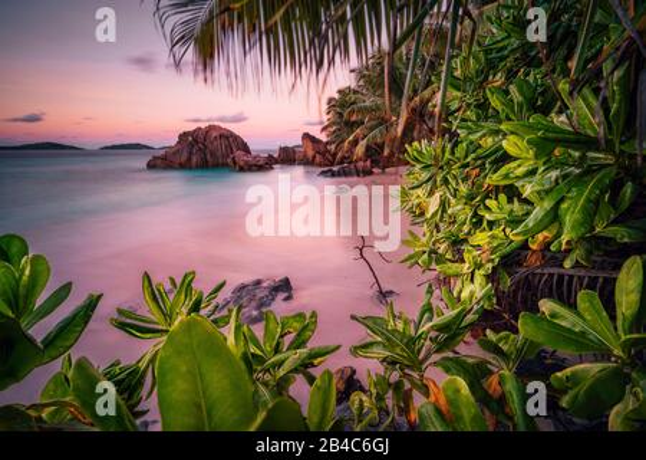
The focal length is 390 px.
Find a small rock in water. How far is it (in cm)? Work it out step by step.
Pixel: (259, 296)
Opposite edges: (221, 308), (290, 285)
Size in the image = √((290 - 221)² + (308 - 285)²) = 73 px
Actual size ≈ 91.5 cm
Distance = focal length · actual size / size in the image = 390 · 91.5 / 73 = 488.8 cm
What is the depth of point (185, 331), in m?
1.327
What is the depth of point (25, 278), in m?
1.677
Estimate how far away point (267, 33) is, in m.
2.782
